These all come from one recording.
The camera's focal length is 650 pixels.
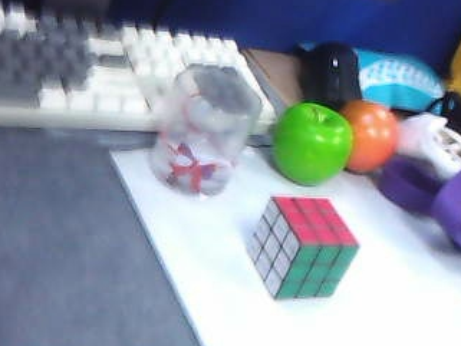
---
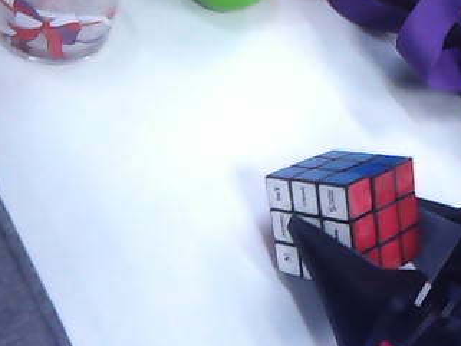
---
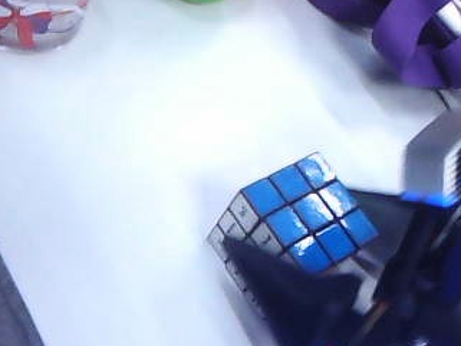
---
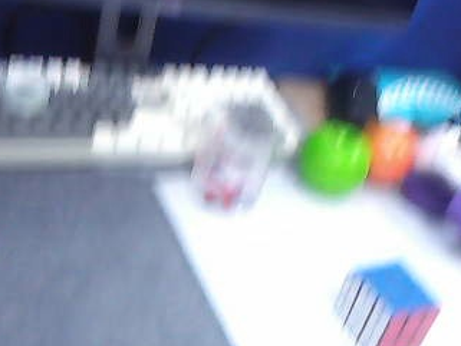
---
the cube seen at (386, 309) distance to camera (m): 0.503
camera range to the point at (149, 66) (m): 0.792
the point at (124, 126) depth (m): 0.674
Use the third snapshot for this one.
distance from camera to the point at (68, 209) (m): 0.351
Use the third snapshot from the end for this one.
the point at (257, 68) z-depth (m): 0.455
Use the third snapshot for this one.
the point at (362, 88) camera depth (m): 0.486
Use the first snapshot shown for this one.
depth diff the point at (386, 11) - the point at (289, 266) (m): 0.388
